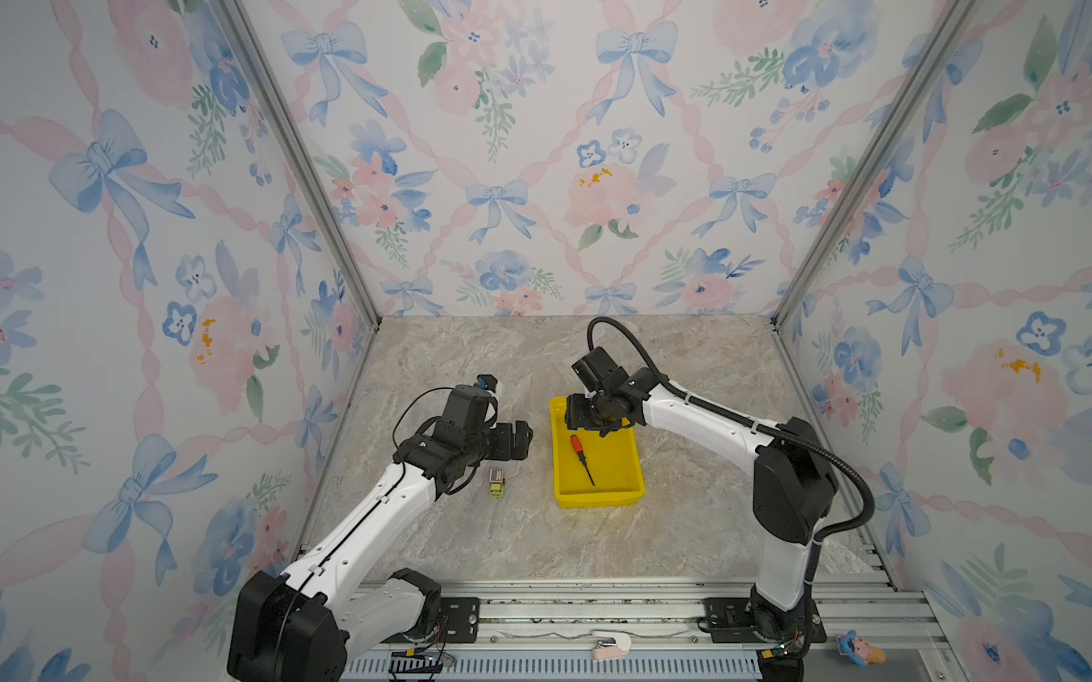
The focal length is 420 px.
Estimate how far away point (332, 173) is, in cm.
92.4
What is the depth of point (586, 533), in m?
0.85
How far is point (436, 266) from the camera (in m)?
1.12
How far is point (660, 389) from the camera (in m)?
0.63
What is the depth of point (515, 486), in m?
0.92
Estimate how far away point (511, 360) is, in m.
1.14
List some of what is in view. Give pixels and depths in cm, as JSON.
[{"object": "small green grey toy", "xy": [497, 478], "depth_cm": 88.9}, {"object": "blue pink small toy", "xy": [849, 644], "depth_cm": 70.7}]
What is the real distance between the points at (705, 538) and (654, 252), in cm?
68.4
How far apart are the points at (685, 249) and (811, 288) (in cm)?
35.7
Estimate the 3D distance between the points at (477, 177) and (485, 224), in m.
0.11
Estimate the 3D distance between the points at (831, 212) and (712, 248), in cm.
26.5
